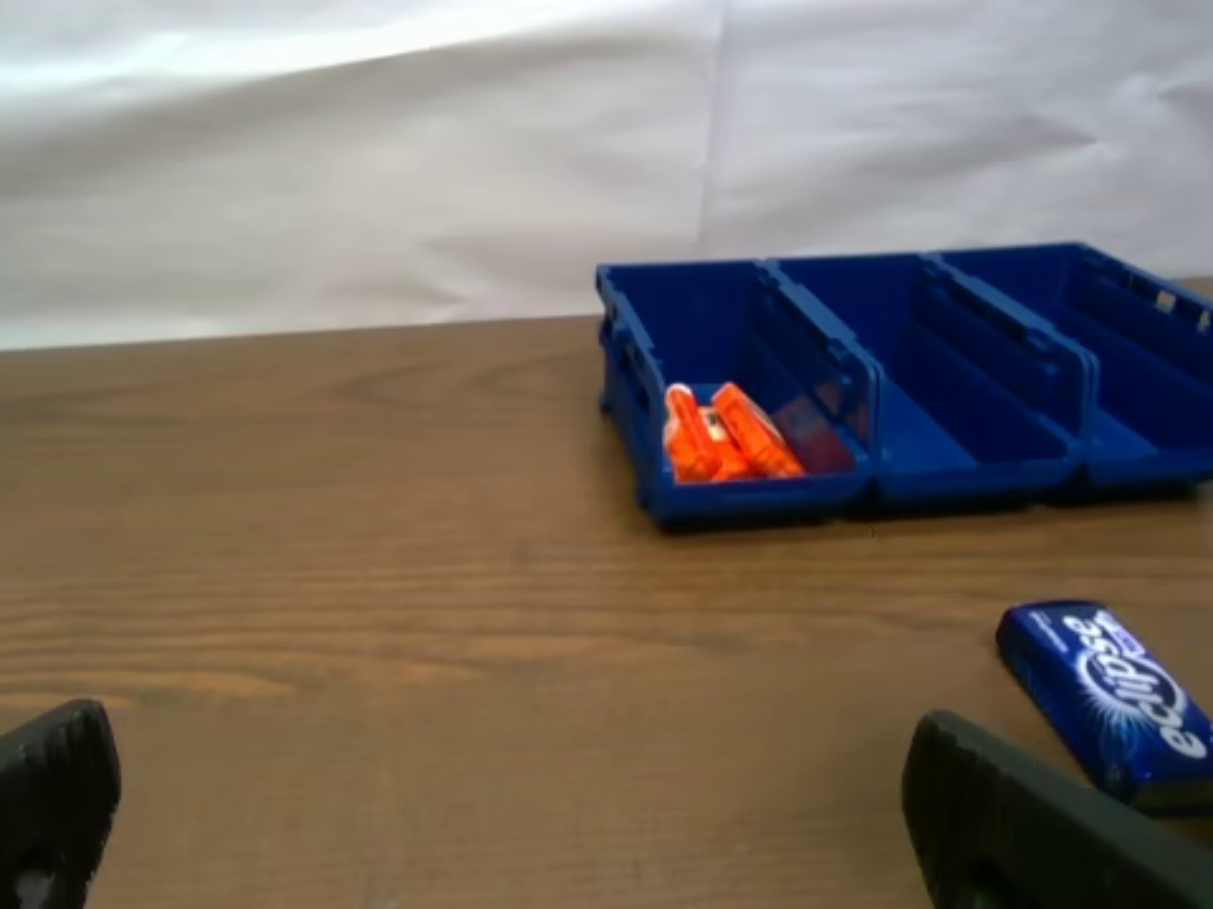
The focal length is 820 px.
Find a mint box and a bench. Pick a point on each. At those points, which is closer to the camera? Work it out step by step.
Mint box: pixel (1123, 703), depth ≈ 27.1 cm
Bench: pixel (337, 582), depth ≈ 37.2 cm
Compare the depths: 27.1 < 37.2
Answer: mint box
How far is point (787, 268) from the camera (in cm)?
48.5
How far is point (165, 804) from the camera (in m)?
0.277
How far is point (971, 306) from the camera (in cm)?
43.4
